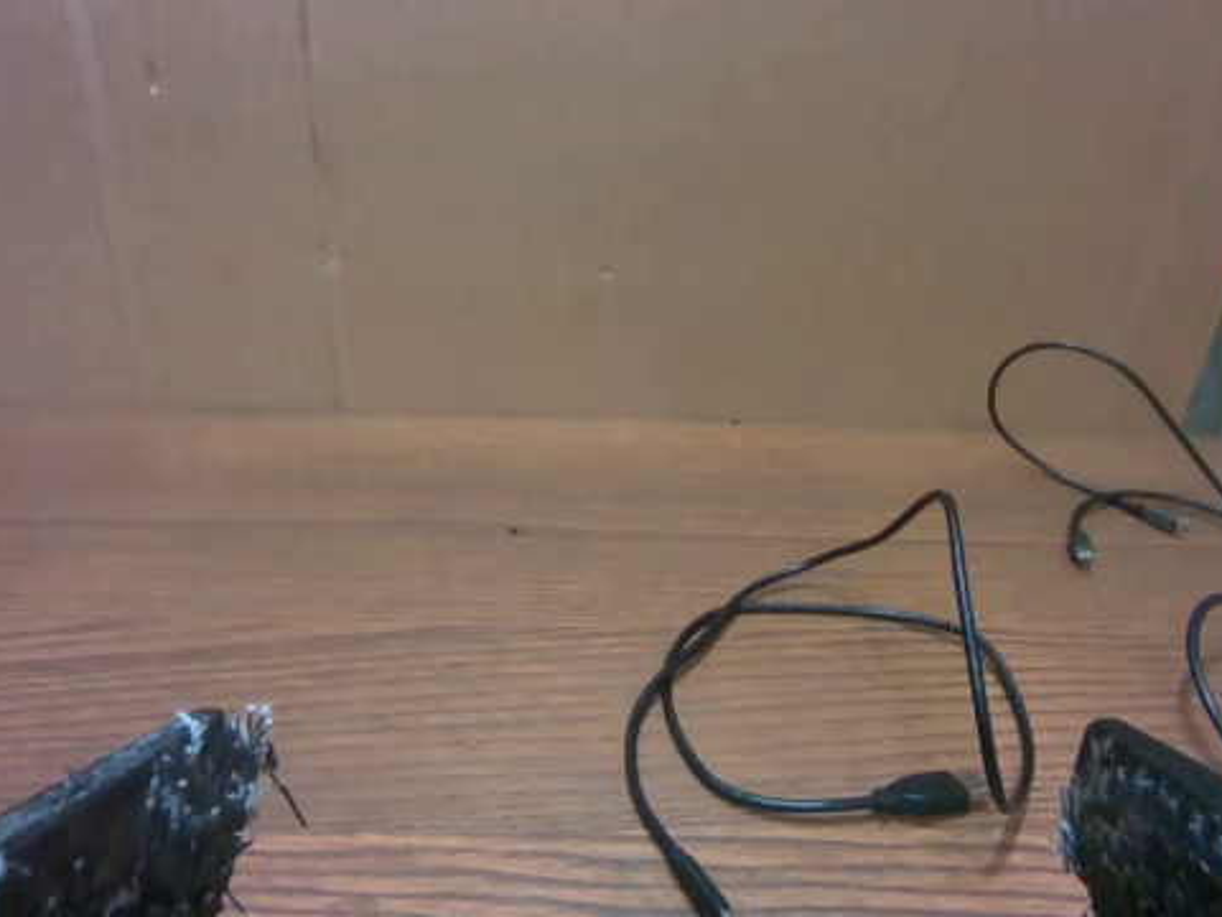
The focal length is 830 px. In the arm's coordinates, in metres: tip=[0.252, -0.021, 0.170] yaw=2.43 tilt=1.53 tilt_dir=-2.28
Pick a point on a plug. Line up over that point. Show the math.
Plug: pixel (925, 793)
Spot straight below the gripper: below the picture
Offset right in the picture ≈ 0.105 m
Offset up in the picture ≈ 0.151 m
Picture right, in the arm's axes = (cos(yaw), sin(yaw)) = (cos(2.43), sin(2.43)) = (-0.757, 0.653)
Picture up, in the arm's axes = (-sin(yaw), cos(yaw)) = (-0.653, -0.757)
Move = offset right * picture right + offset up * picture up = 0.105 * (-0.757, 0.653) + 0.151 * (-0.653, -0.757) = (-0.178, -0.046) m
Target = tip + move = (0.252, -0.021) + (-0.178, -0.046) = (0.074, -0.067) m
Length of the move = sqrt((-0.178)^2 + (-0.046)^2) = 0.184 m
Lined up before the move (within 0.02 m)? 0.184 >= 0.02, so no
